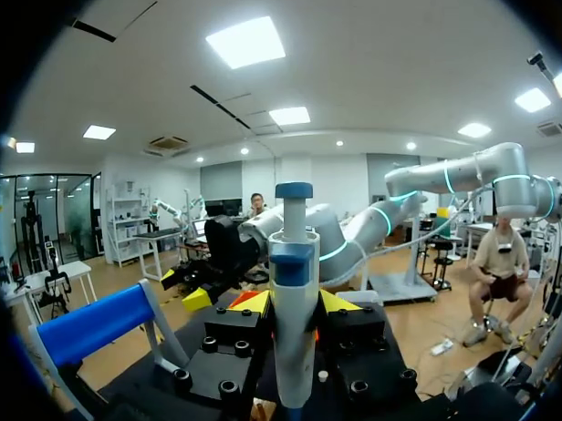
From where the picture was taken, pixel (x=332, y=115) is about 298.7 centimeters away.
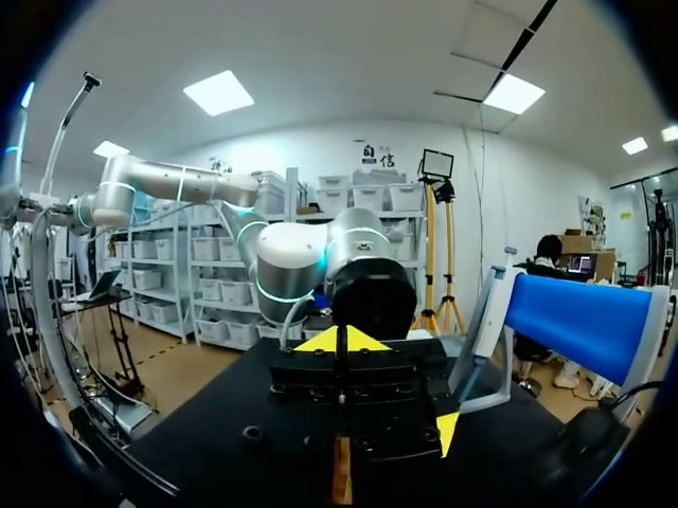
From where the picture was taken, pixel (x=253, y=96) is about 180.7 centimeters away.
